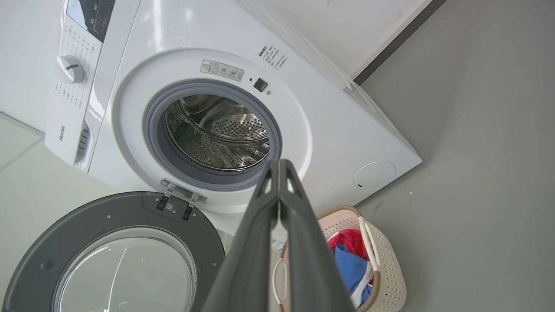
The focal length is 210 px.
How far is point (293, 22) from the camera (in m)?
0.865
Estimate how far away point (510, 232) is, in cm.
37.3
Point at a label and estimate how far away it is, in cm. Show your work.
Pixel: (213, 67)
Edges: (202, 65), (242, 75)
Apparent size = √((242 − 202)² + (75 − 65)²) = 41 px
Real size ≈ 8.0 cm
Depth = focal length × real size ÷ apparent size = 210 × 8.0 ÷ 41 = 41.0 cm
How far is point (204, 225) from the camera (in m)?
0.635
